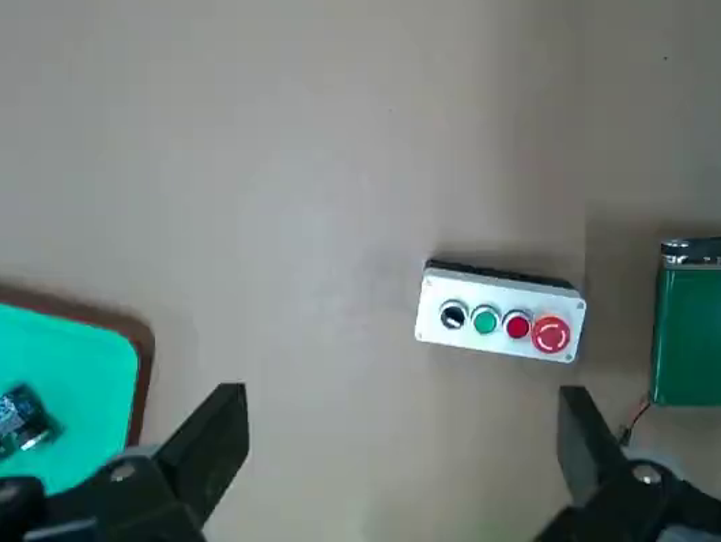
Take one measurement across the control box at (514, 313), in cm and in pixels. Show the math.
Physical size ≈ 17.0 cm
Edges: (419, 299), (581, 324)
Apparent size = sqrt((581 - 419)^2 + (324 - 299)^2) = 164 px
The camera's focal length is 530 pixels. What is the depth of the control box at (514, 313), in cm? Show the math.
Distance from the camera = focal length * physical size / apparent size = 530 * 17.0 / 164 = 54.9 cm
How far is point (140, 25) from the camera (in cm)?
55.7
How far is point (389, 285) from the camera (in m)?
0.61
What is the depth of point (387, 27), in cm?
55.6
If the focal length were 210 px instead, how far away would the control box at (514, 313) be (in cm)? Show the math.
Distance from the camera = focal length * physical size / apparent size = 210 * 17.0 / 164 = 21.8 cm
